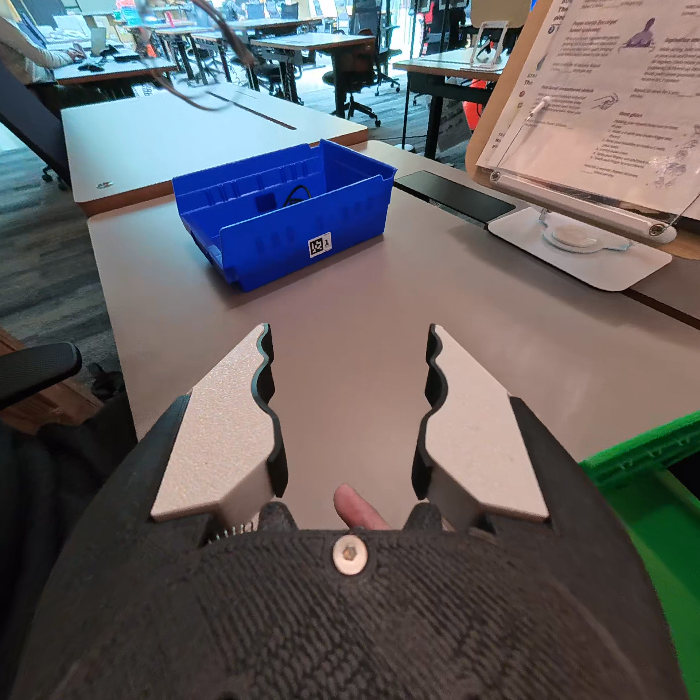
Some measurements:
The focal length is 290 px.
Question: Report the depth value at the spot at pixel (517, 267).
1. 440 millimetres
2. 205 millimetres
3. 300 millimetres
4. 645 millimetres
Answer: 1. 440 millimetres

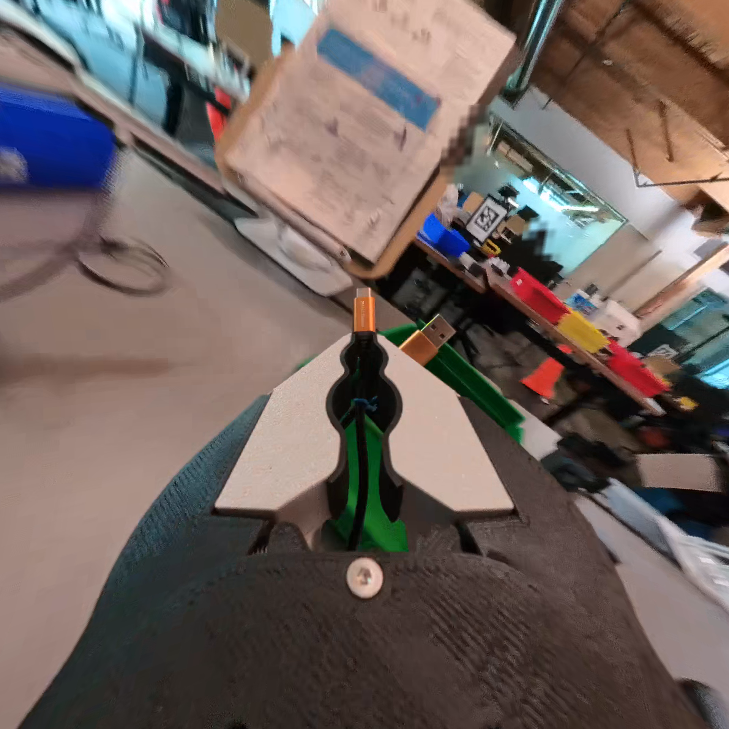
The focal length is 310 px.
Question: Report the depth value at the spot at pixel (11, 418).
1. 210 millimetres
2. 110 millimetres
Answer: 1. 210 millimetres

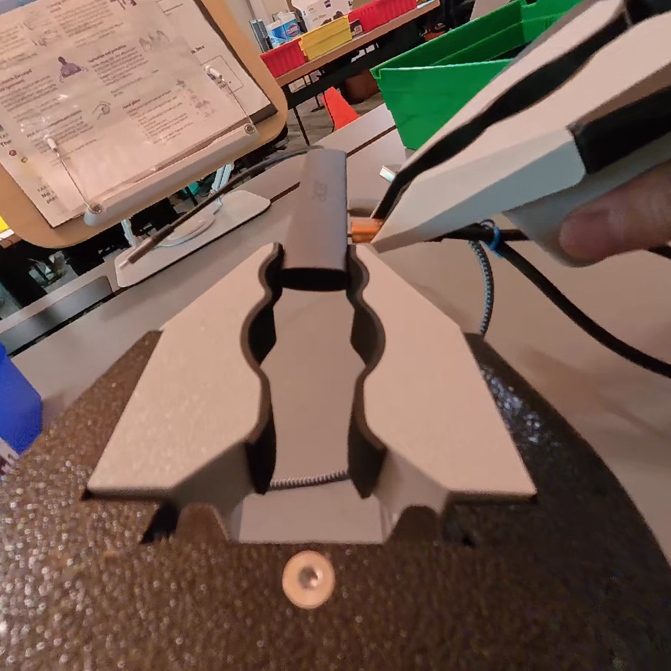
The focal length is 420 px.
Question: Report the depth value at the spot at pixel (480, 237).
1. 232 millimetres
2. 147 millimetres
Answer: 2. 147 millimetres

